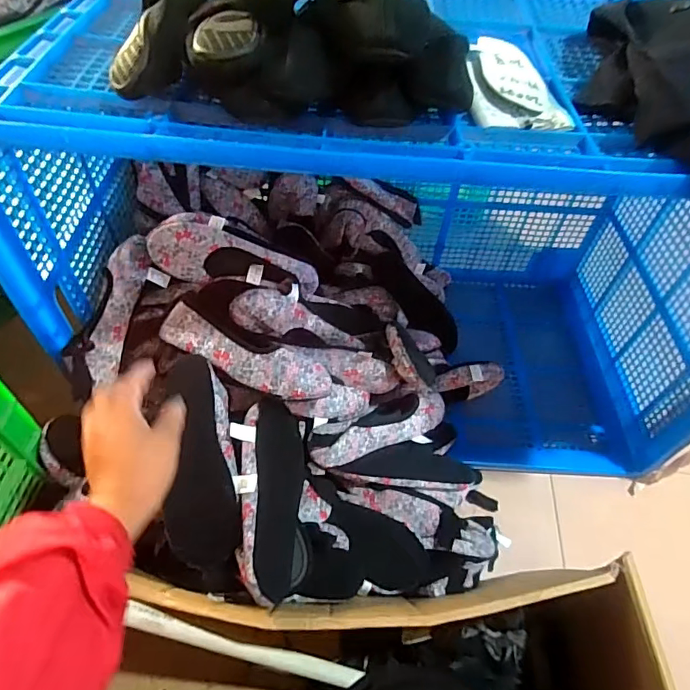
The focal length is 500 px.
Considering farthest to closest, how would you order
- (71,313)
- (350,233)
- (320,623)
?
(350,233)
(71,313)
(320,623)

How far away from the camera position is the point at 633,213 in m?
1.048

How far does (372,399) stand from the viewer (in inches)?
31.79

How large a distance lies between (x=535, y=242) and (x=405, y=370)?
677 mm

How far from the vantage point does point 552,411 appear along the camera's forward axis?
1.099m

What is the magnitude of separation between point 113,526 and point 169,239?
17.41 inches

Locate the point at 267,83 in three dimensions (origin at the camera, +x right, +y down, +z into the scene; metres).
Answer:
(-0.072, -0.242, 0.464)

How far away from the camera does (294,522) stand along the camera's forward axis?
637 millimetres

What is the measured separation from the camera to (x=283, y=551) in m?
0.599

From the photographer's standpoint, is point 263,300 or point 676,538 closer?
point 263,300

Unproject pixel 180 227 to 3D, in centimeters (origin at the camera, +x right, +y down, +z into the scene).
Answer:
(-23.2, -16.6, 70.6)

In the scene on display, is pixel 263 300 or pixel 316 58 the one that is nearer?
pixel 316 58

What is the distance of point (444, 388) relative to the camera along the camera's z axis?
97.8 cm

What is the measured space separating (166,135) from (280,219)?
0.546 m

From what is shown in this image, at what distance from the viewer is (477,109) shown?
1.817 feet

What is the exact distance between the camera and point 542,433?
3.331ft

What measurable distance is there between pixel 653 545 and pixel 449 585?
0.926 metres

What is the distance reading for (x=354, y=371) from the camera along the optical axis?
2.469 feet

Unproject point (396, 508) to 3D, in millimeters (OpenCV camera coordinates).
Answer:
(76, 241, 737)

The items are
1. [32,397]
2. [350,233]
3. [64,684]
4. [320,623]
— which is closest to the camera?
[64,684]

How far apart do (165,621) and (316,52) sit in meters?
0.633

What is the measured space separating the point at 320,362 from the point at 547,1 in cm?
68.6

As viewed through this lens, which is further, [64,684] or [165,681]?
[165,681]
